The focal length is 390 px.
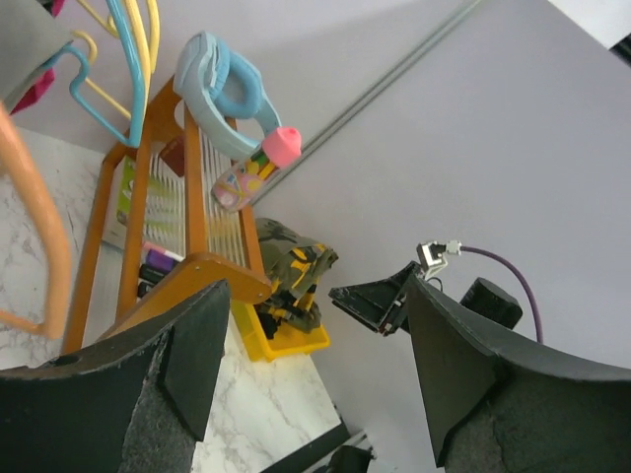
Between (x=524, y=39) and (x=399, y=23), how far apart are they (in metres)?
0.288

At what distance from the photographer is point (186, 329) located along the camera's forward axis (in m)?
0.101

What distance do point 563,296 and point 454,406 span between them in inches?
32.50

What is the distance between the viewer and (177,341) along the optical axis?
0.311 feet

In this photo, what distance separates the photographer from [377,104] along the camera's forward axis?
41.48 inches

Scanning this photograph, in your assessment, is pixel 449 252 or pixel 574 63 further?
pixel 574 63

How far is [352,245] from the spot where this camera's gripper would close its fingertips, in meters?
0.890

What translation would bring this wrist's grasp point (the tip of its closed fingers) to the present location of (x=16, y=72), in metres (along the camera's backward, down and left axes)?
(-0.098, -0.126, 0.195)

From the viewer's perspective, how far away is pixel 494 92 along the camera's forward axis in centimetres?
89.9

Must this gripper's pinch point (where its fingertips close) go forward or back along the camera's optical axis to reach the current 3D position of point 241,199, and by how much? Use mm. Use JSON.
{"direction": "forward", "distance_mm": 328}

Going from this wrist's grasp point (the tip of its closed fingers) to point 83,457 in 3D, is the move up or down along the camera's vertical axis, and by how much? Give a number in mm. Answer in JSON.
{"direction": "down", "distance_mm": 18}

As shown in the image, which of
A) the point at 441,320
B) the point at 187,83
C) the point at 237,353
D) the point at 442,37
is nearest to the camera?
the point at 441,320

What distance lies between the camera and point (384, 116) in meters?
1.038

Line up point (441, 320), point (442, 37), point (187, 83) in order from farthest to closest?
1. point (442, 37)
2. point (187, 83)
3. point (441, 320)

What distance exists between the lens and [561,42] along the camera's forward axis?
2.757 ft

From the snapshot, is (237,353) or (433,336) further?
(237,353)

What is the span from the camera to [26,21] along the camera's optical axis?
238 millimetres

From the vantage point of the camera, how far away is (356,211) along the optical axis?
1.042 meters

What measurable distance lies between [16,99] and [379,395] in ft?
2.962

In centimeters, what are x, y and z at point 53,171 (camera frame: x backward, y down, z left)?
(-69.5, -12.0, 48.7)

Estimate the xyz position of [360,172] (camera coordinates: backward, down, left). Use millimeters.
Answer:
(-1052, -177, -107)

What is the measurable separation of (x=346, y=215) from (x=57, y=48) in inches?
33.23

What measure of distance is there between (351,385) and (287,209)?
0.528 meters

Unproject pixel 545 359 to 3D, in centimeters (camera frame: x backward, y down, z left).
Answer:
(-7.3, 2.3, -4.3)

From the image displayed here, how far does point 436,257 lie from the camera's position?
0.548 metres

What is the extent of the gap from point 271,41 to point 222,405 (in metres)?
0.720

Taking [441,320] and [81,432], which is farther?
[441,320]
